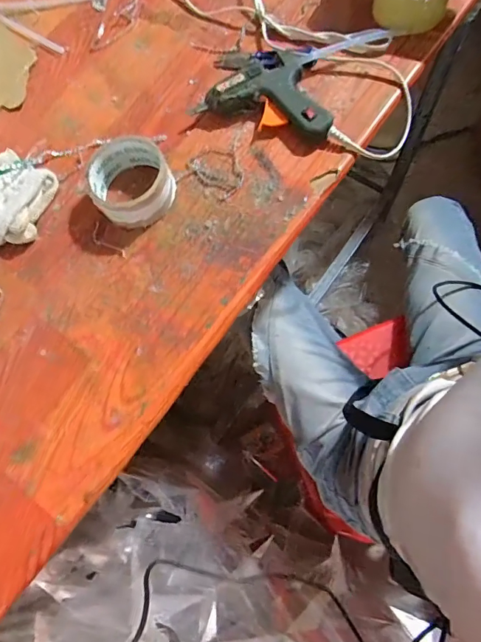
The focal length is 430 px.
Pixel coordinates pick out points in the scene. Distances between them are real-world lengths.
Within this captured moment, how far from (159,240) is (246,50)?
0.914ft

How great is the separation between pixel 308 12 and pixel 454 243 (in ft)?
1.310

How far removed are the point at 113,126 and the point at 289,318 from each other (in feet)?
1.116

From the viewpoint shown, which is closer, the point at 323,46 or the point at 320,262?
the point at 323,46

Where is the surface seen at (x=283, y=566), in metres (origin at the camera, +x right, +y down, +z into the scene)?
(0.084, 0.476, 0.835)

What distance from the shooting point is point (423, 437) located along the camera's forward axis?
28.7 cm

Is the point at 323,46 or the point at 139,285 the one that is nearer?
the point at 139,285

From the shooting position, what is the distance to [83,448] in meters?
0.408

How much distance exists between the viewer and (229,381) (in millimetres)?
1094

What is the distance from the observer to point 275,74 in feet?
1.564

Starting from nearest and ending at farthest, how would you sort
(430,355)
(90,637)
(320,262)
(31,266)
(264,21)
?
(31,266), (264,21), (430,355), (90,637), (320,262)

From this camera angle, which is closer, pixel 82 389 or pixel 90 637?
pixel 82 389

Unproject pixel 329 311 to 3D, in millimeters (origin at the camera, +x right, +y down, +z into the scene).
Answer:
(243, -27, 1174)

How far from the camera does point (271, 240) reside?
0.447 metres

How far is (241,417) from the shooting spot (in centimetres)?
107.4

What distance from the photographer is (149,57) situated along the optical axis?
1.829ft

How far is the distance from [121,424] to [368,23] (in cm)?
58.3

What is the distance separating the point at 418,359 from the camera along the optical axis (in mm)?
636

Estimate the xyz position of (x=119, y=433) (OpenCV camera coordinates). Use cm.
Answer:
(-11.4, 10.7, 40.7)

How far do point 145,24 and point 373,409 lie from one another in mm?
584

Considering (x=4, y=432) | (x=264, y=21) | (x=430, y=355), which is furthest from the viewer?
(x=430, y=355)

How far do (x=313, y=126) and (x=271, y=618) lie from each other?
0.803 meters

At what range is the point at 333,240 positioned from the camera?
1.276m
